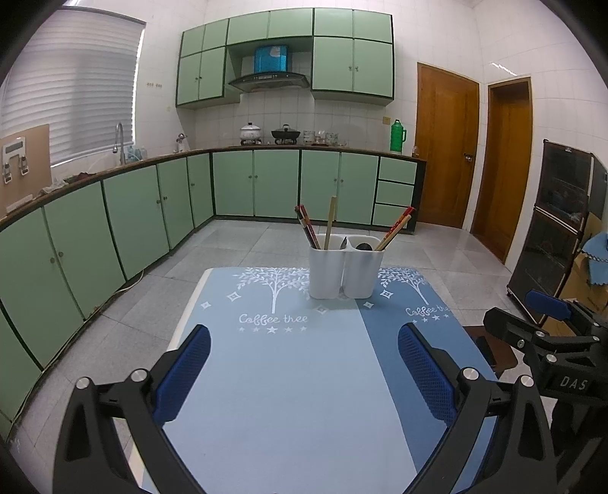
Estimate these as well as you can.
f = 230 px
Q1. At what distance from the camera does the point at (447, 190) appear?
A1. 244.2 cm

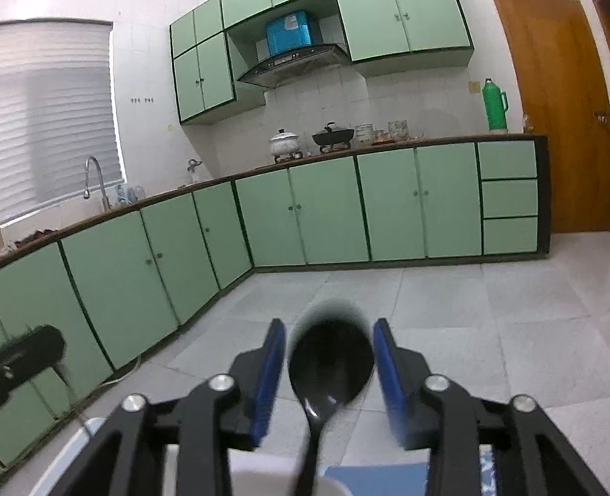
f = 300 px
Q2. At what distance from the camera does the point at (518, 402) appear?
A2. 5.7 cm

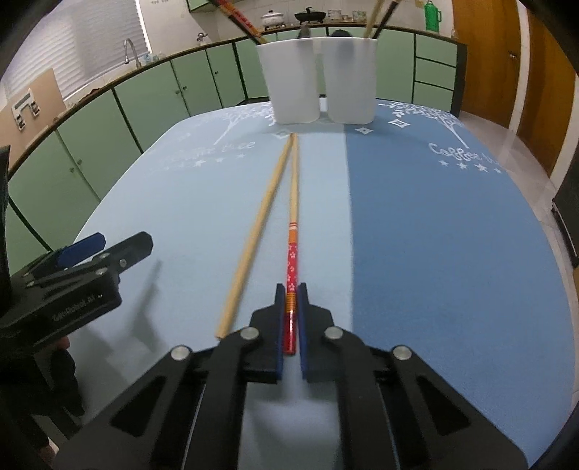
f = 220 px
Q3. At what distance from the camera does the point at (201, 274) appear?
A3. 14.6 cm

